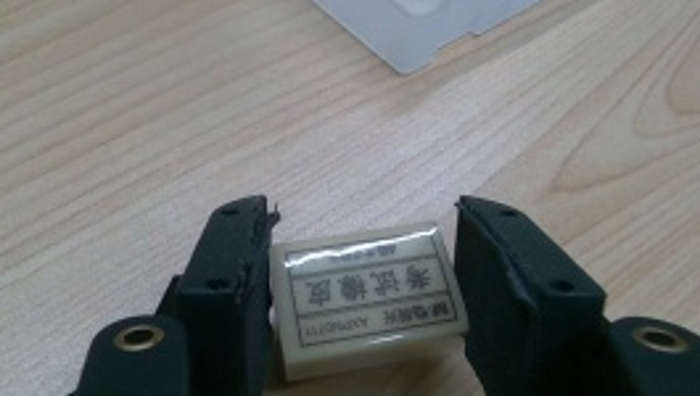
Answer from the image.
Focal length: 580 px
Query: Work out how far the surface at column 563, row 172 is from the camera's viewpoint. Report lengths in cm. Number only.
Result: 14.5
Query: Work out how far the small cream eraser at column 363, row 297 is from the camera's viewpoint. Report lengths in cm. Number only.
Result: 8.9
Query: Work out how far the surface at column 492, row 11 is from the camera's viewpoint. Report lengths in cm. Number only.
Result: 16.7
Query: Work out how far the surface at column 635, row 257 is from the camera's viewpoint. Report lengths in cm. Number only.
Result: 13.3
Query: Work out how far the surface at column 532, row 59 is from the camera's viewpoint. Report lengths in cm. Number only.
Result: 16.8
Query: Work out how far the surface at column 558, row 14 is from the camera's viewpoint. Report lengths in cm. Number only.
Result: 17.9
